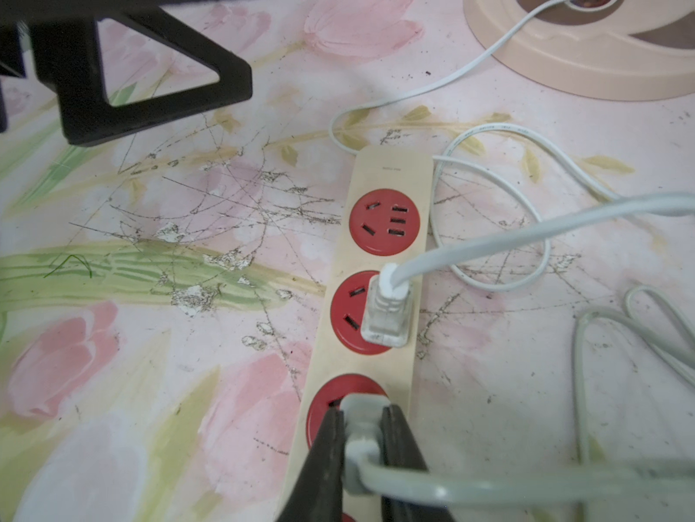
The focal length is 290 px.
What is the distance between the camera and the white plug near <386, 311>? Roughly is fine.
around 10 cm
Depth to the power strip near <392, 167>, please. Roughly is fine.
around 17 cm
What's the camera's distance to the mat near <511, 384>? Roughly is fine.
around 14 cm
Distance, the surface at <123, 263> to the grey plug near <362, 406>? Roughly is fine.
around 19 cm
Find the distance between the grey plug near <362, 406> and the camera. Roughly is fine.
around 9 cm
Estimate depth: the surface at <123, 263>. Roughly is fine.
around 20 cm
